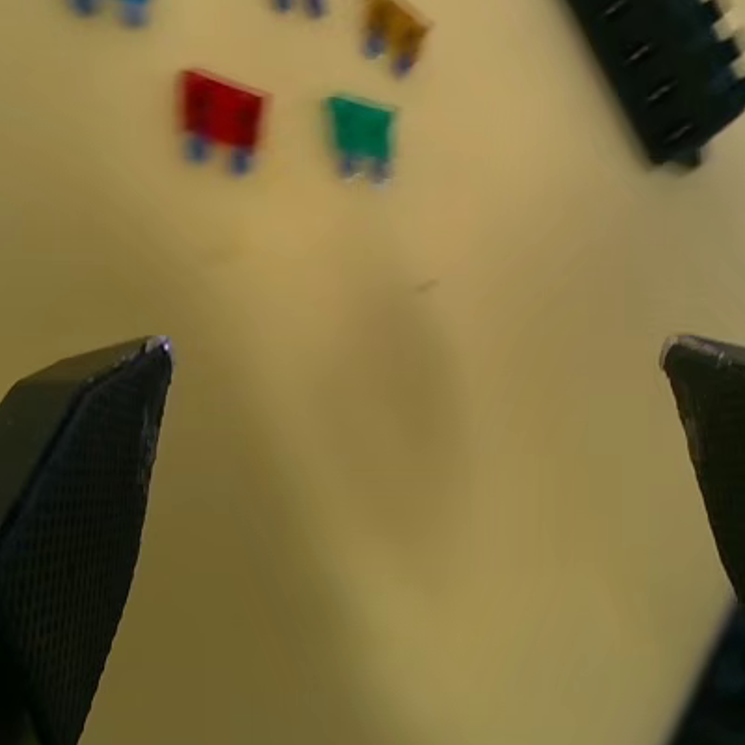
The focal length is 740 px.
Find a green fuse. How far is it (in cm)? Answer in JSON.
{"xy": [360, 120], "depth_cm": 18.5}
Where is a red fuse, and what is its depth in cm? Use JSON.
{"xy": [220, 110], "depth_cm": 16.0}
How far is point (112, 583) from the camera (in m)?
0.079
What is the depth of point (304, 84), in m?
0.182
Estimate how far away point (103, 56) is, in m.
0.152
